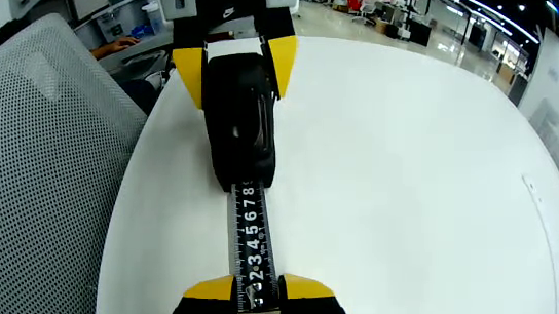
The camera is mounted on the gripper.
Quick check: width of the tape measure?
2.4 centimeters
